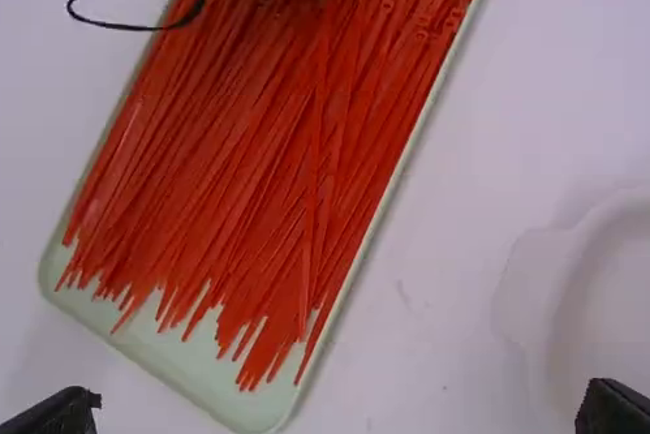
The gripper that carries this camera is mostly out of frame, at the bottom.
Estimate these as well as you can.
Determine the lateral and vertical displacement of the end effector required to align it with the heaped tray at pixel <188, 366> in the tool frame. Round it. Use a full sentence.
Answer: The sideways and vertical offset from the gripper's axis to the heaped tray at pixel <188, 366> is 11 centimetres left and 18 centimetres down.
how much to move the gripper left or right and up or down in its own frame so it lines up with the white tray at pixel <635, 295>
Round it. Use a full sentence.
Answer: Aligning the claw with the white tray at pixel <635, 295> in the gripper frame takes 16 centimetres right and 8 centimetres down.
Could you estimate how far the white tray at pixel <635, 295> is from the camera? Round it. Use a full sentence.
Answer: The white tray at pixel <635, 295> has a depth from the camera of 27 centimetres.
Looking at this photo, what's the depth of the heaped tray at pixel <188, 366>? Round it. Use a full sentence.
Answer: From where the picture was taken, the heaped tray at pixel <188, 366> is about 36 centimetres away.
